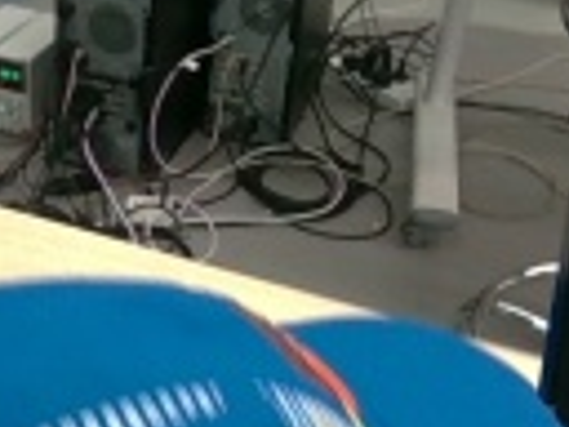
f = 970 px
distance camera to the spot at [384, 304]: 1.44 m.
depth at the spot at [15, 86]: 1.66 m.
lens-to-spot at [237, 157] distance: 1.70 m.
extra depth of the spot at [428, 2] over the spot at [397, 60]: 0.45 m.
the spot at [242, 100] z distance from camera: 1.72 m.
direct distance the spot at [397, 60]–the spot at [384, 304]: 0.75 m.
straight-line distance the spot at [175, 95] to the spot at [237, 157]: 0.16 m.
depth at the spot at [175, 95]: 1.64 m.
